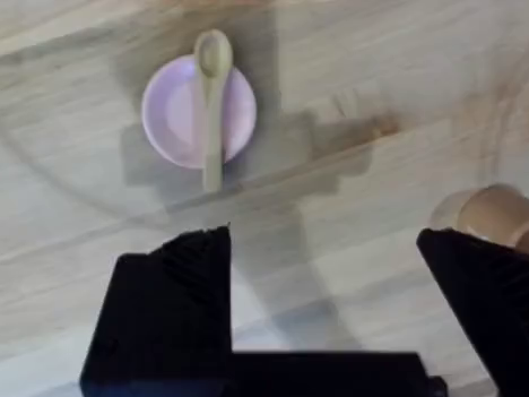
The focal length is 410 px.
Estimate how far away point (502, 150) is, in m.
0.34
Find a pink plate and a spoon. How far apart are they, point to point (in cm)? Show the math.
Pink plate: pixel (173, 103), depth ≈ 28.2 cm
Spoon: pixel (214, 49), depth ≈ 26.1 cm
Gap across the image ≈ 4.1 cm
Depth gap = 28.2 − 26.1 = 2.1 cm
Straight-line distance = √(gap across the image² + depth gap²) = √(4.1² + 2.1²) = 4.6 cm
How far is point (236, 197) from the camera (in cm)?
32.4
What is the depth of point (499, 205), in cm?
33.2
